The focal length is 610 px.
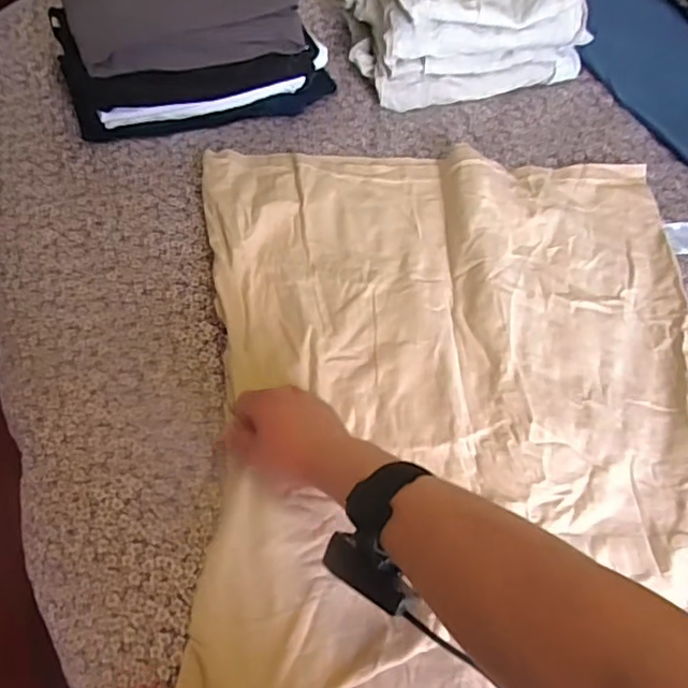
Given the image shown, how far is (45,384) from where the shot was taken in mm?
556

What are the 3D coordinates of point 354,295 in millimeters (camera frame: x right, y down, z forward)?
(10, -48, 624)

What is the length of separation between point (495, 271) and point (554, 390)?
0.137m

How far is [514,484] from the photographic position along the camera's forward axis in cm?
53.1

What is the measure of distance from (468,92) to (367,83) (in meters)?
0.129

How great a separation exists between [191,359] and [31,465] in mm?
176

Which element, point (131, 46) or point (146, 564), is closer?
point (146, 564)

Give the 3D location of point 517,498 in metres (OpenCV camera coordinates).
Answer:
(0.147, 0.133, 0.526)

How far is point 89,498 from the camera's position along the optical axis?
505mm

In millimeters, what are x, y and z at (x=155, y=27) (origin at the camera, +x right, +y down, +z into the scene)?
(-206, -342, 665)

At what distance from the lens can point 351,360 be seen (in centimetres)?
58.8

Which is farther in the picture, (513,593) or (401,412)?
(401,412)

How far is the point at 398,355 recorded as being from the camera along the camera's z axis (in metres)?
0.593

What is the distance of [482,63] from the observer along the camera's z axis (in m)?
0.801

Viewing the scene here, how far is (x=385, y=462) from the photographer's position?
1.395 feet

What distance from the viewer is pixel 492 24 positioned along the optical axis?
2.456ft

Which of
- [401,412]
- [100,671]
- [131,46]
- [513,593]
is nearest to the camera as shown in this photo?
[513,593]

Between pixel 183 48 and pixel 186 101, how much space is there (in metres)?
0.058

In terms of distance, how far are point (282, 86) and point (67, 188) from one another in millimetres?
290

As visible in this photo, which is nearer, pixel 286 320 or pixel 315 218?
pixel 286 320

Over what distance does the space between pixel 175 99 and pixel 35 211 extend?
8.04 inches

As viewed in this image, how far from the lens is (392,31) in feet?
2.477

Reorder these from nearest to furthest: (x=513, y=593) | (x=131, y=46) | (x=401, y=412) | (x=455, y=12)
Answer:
(x=513, y=593) < (x=401, y=412) < (x=131, y=46) < (x=455, y=12)
